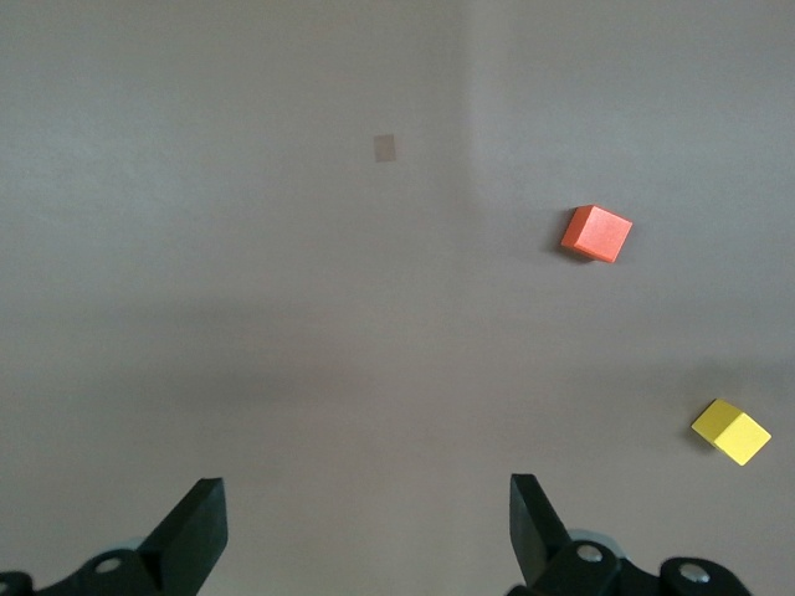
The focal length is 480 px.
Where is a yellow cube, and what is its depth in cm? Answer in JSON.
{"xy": [724, 425], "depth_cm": 56.0}
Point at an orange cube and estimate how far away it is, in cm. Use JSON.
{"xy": [598, 232], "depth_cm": 52.1}
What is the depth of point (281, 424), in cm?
60.1
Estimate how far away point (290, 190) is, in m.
0.555
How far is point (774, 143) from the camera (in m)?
0.549
